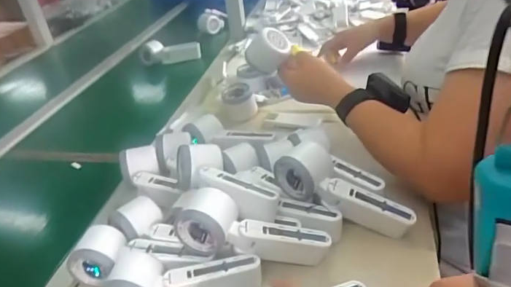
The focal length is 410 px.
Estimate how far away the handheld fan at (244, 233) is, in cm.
45.9
